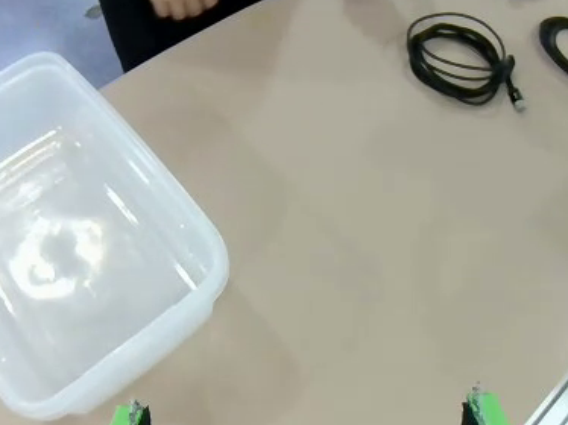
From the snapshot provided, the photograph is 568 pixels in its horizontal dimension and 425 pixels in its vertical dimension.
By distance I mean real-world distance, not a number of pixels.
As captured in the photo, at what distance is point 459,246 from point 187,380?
12.05 inches

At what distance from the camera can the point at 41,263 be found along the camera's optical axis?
1.695 ft

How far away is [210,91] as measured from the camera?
2.118 feet

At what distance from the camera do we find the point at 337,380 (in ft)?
1.578

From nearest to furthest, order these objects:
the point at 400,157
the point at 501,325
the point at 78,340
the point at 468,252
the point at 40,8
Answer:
the point at 78,340 < the point at 501,325 < the point at 468,252 < the point at 400,157 < the point at 40,8

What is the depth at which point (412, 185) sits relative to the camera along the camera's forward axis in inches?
23.28

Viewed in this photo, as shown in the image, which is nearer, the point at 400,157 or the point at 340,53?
the point at 400,157

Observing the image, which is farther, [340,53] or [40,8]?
[40,8]

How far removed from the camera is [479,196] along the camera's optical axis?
590mm

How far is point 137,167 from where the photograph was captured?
478 millimetres

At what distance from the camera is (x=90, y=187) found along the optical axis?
0.563 metres

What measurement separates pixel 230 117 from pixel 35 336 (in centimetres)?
31.9

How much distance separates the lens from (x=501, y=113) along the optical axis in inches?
25.89

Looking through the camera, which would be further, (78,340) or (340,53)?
(340,53)

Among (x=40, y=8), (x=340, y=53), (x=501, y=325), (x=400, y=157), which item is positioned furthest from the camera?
(x=40, y=8)

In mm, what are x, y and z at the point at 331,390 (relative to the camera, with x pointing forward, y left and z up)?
(476, -43, -160)

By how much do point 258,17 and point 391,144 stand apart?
10.38 inches

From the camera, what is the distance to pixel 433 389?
480 millimetres

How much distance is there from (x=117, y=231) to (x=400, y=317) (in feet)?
0.959

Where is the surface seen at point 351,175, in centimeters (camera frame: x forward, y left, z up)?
(59.3, -7.3, 4.1)

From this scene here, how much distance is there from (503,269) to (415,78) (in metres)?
0.272

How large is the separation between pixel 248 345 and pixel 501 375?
0.247 metres

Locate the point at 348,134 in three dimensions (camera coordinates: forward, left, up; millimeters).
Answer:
(623, -73, 90)
